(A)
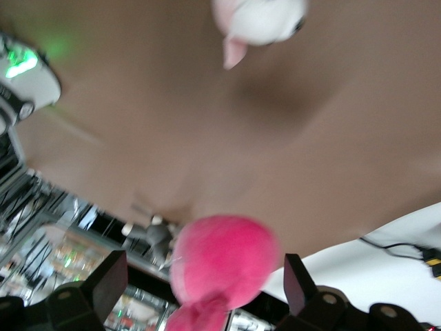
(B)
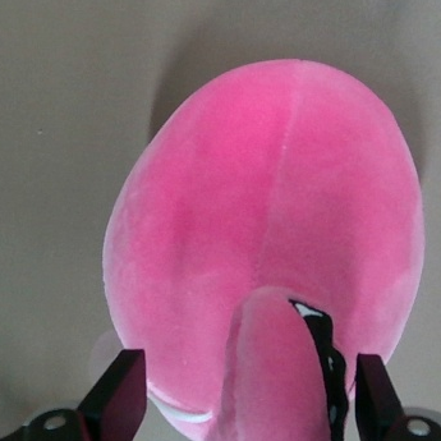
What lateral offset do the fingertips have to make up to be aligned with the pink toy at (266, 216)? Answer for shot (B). 0.005 meters right.
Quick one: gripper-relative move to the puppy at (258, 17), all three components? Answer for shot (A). 0.057 meters right; 0.241 meters up; 0.202 meters forward.
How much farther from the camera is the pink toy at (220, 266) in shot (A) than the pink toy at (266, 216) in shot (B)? 0.108 meters.
